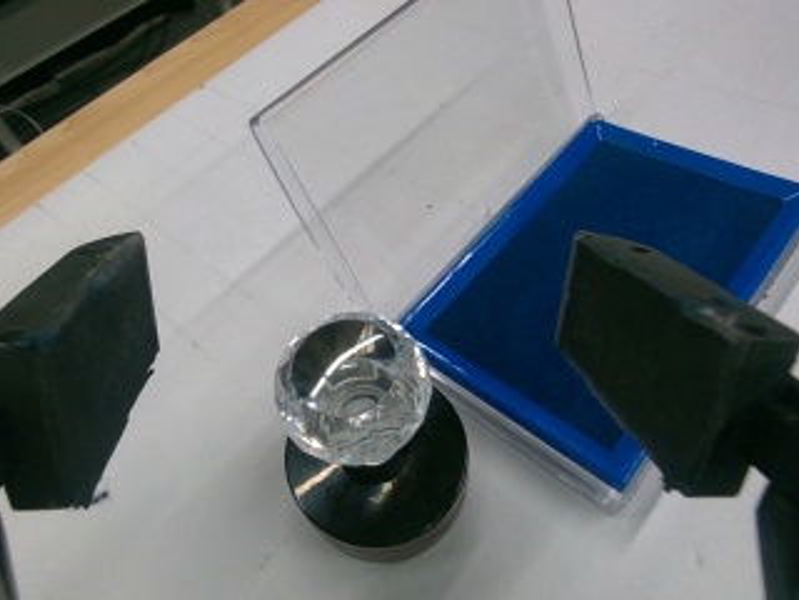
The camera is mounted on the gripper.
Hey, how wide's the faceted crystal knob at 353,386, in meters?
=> Approximately 0.033 meters
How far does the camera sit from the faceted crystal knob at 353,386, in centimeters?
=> Approximately 11.6 centimeters
